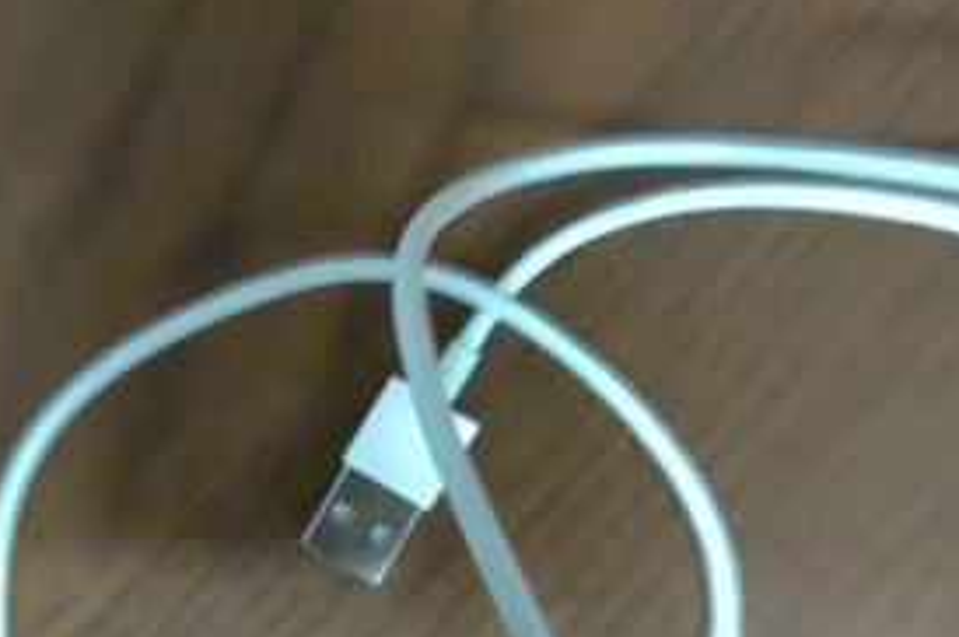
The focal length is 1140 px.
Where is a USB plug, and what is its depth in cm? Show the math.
Pixel: (379, 498)
Edges: (343, 459), (431, 503)
Size in the image = sqrt((431 - 343)^2 + (503 - 459)^2) = 98 px
Real size: about 1.3 cm
Distance from the camera = focal length * real size / size in the image = 1140 * 1.3 / 98 = 15.1 cm
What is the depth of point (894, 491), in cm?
14.7
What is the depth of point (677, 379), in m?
0.152
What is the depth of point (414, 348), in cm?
15.6
